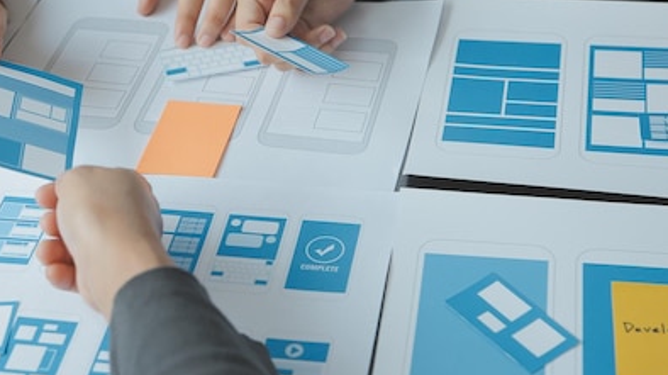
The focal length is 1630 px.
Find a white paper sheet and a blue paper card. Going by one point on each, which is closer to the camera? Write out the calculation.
White paper sheet: at (270, 97), depth ≈ 129.3 cm
Blue paper card: at (512, 323), depth ≈ 107.0 cm
Depths: 107.0 < 129.3
Closer: blue paper card
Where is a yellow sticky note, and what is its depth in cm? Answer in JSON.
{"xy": [665, 336], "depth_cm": 105.1}
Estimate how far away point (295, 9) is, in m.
1.321
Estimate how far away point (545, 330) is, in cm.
106.5
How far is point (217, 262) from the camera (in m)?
1.135
